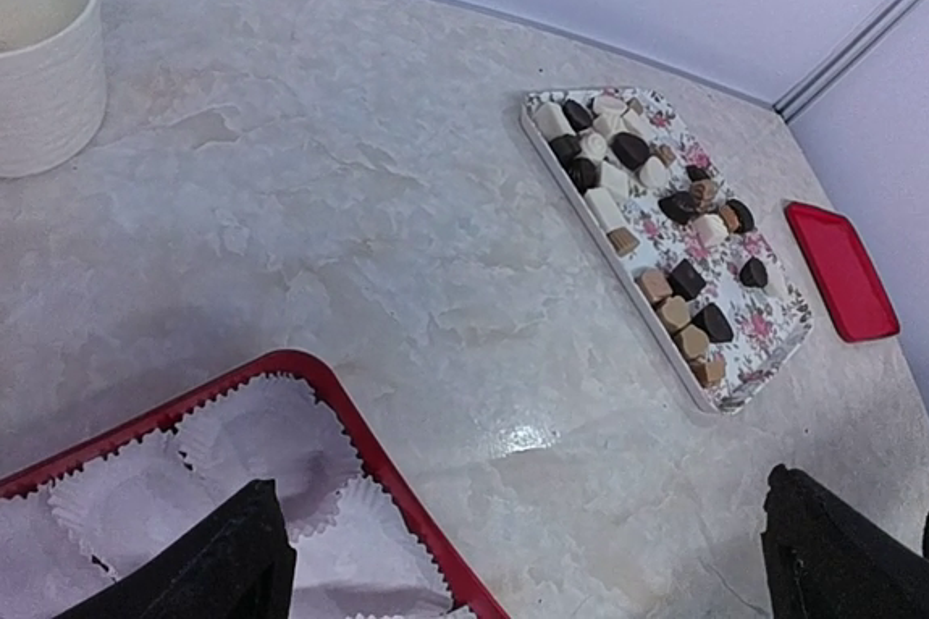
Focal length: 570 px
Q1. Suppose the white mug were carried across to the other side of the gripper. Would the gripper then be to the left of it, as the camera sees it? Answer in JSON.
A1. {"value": "yes"}

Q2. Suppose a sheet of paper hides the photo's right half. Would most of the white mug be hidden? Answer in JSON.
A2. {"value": "no"}

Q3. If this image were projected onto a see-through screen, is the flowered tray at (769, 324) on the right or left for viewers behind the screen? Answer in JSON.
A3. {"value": "left"}

